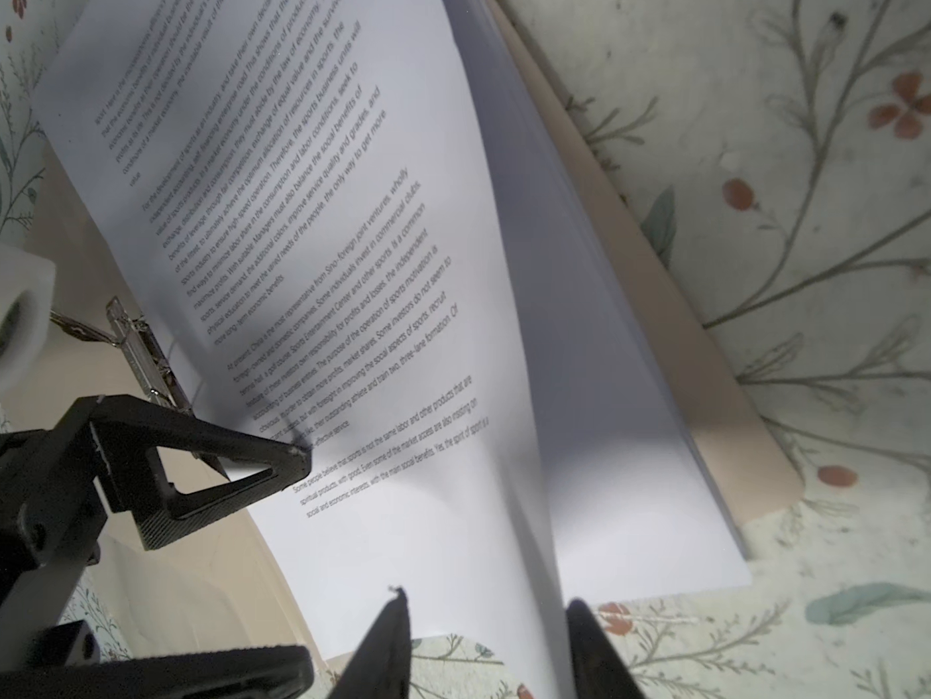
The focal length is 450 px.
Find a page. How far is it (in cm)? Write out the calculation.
Pixel: (644, 540)
Edge pixels: (449, 18), (661, 596)
Span in pixels = sqrt((661 - 449)**2 + (596 - 18)**2) = 616 px
Actual span ~ 17.7 cm
Distance from the camera = focal length * actual span / span in pixels = 450 * 17.7 / 616 = 12.9 cm
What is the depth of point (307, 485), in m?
0.208
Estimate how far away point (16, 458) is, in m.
0.148
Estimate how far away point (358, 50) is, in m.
0.144
